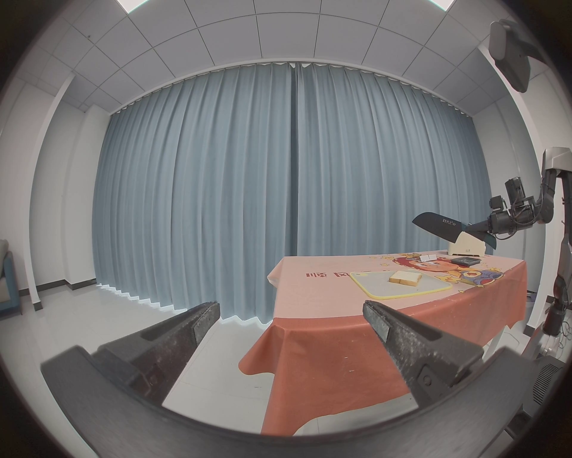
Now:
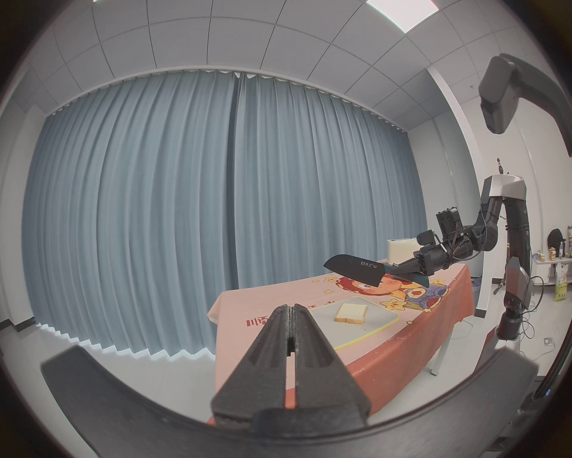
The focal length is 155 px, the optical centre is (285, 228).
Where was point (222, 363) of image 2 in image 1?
[283, 295]
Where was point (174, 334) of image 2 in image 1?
[231, 299]
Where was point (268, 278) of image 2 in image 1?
[326, 254]
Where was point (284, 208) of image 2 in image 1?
[345, 190]
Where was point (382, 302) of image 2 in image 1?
[437, 276]
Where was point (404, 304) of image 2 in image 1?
[458, 279]
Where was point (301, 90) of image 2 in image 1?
[358, 74]
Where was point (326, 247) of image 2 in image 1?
[386, 232]
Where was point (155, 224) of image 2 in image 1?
[225, 200]
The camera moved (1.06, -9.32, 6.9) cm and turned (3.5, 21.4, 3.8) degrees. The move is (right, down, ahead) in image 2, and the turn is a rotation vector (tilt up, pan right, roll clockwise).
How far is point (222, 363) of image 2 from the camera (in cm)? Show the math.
Match in image 1: (283, 295)
Lens distortion: too large to triangulate
Depth ≈ 23.1 cm
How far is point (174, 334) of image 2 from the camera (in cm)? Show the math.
Match in image 1: (231, 299)
Lens distortion: too large to triangulate
Depth ≈ 96.1 cm
